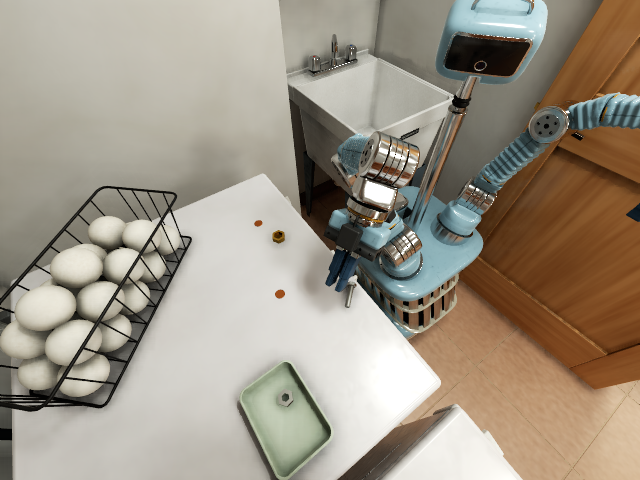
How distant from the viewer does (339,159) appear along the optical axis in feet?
2.23

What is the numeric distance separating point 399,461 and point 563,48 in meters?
1.22

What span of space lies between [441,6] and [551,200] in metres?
0.87

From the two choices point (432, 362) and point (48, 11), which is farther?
point (432, 362)

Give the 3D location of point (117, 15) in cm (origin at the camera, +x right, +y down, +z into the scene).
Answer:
(-43.8, -48.6, 61.0)

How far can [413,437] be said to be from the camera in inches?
20.33

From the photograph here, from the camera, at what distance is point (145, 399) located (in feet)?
1.57

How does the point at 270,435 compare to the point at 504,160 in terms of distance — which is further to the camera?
the point at 504,160

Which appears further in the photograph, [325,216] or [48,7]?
[325,216]

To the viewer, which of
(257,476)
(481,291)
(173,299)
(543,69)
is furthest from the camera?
(481,291)

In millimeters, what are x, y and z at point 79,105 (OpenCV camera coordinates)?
(-574, -321, 674)

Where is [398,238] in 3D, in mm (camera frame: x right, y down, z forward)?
(250, -5, 897)

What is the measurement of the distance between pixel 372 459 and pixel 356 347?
33.0 cm

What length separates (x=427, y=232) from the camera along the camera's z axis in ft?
3.90

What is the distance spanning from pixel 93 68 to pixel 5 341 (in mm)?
590

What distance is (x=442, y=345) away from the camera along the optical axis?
4.629 feet

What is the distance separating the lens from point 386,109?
59.27 inches

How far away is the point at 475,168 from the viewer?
4.339 ft

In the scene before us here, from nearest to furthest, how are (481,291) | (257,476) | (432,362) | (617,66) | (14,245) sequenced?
(257,476)
(617,66)
(14,245)
(432,362)
(481,291)

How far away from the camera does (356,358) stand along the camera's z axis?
511 mm

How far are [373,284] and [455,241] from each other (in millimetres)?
401

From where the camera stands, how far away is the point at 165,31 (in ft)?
2.21

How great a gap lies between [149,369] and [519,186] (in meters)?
1.30
